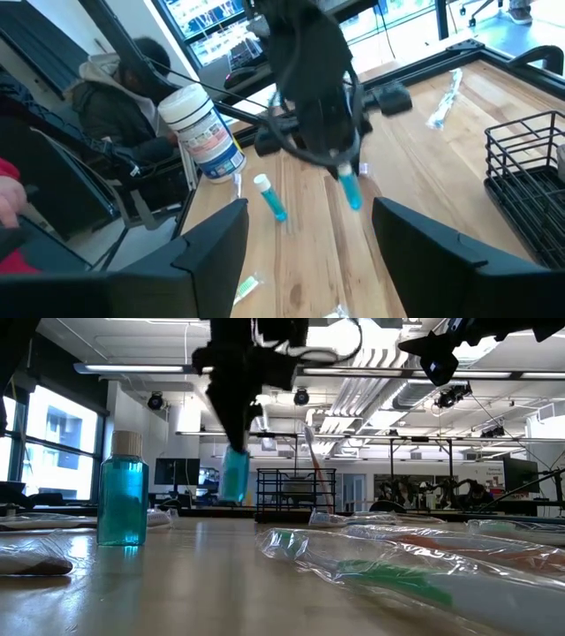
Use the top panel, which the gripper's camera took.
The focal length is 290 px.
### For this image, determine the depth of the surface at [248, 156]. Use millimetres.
approx. 725 millimetres

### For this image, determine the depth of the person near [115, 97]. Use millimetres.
approx. 1217 millimetres

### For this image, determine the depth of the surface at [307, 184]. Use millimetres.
approx. 551 millimetres

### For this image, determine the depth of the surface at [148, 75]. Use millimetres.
approx. 646 millimetres

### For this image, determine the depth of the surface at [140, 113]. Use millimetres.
approx. 1289 millimetres

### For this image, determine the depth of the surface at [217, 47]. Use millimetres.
approx. 3623 millimetres

